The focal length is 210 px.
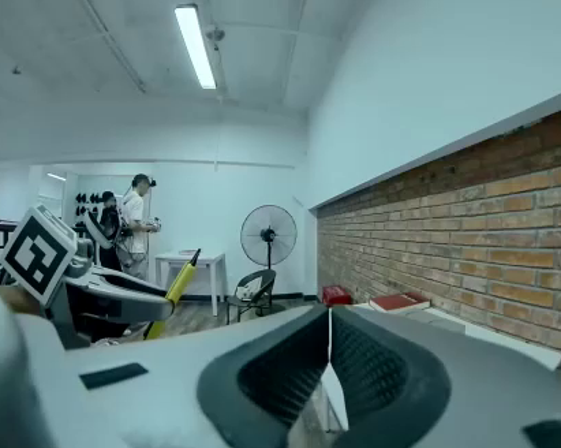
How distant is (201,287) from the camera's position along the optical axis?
116.99 inches

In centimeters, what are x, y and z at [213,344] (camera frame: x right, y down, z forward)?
(-2.8, 4.7, 7.9)

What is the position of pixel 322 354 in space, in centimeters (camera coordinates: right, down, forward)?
(2.0, 7.4, 10.7)

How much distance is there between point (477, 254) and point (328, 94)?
2174 millimetres

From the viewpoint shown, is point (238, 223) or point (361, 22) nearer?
point (361, 22)

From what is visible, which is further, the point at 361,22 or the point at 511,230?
the point at 361,22

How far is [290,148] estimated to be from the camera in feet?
10.223

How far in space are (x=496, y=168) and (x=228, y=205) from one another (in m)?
3.075

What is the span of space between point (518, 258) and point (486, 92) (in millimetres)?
525

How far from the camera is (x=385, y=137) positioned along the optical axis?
90.8cm

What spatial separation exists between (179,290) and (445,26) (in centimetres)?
108.7

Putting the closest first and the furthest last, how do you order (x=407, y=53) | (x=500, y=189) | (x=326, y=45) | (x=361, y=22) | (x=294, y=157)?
1. (x=500, y=189)
2. (x=407, y=53)
3. (x=361, y=22)
4. (x=326, y=45)
5. (x=294, y=157)

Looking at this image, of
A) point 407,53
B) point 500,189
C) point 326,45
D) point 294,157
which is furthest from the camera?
point 294,157

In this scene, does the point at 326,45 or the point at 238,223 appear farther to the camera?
the point at 238,223

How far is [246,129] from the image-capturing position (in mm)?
3136

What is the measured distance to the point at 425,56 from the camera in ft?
1.769

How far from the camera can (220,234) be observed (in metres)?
3.113

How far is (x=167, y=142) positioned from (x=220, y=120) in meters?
0.928

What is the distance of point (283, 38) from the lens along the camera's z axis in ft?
5.785

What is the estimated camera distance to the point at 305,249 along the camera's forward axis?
3.035m

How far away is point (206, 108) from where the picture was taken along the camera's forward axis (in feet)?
10.270

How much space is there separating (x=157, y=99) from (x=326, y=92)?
2.962 m

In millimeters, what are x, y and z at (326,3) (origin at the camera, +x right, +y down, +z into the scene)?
(280, -1952, 1206)
